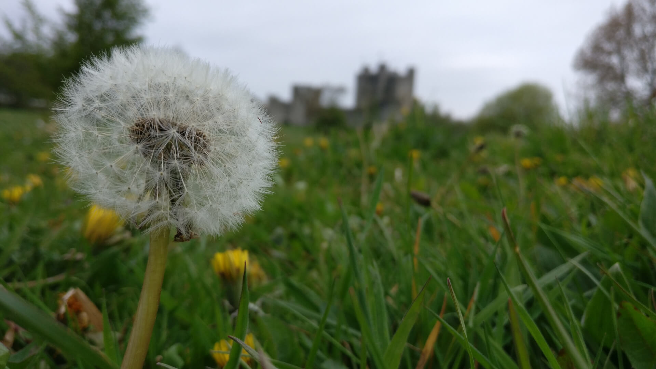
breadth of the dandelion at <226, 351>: 28 mm
